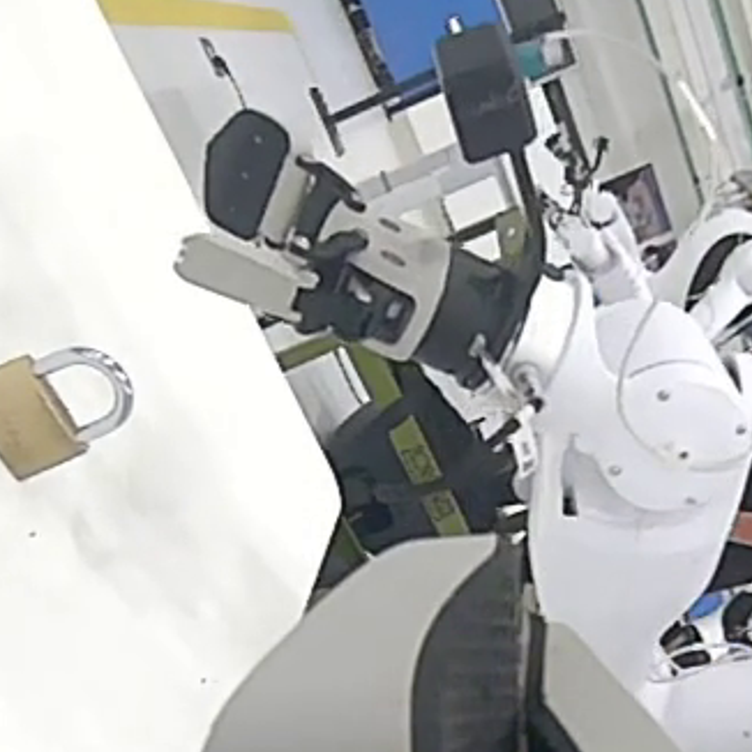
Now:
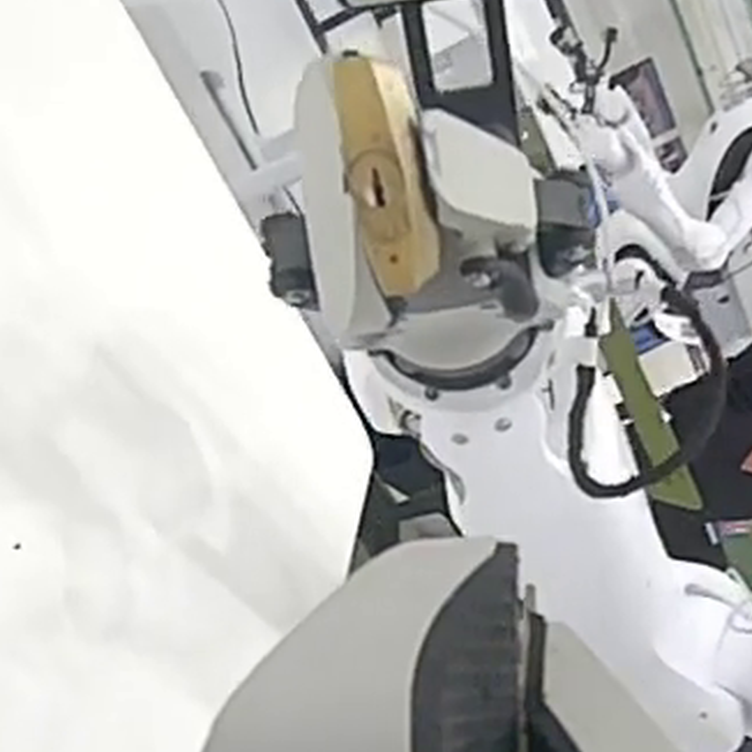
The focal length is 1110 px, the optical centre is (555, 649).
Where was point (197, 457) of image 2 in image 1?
[181, 483]
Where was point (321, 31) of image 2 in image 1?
[333, 121]
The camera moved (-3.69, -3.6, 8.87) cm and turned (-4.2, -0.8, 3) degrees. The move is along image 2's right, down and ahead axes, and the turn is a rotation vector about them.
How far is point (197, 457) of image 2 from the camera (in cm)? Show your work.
Match in image 1: (181, 483)
Lens distortion: small
Corrected for the turn = (181, 483) rotated by (4.2, 0.8, -3) degrees = (183, 419)
Shift in y = 419 - 457 = -38 px
Pixels from centre = 419 - 649 = -230 px
Depth = (focal length * move down - pixels from centre * move ahead) / shift = (1110 * (-3.6) - (-230) * 8.87) / (-38) = (-3996 - (-2040.1)) / (-38) = -1955.9 / (-38) = 51.5 cm
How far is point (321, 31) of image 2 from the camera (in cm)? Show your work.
Match in image 1: (333, 121)
Lens distortion: too large to triangulate
Depth ~ 415.0 cm
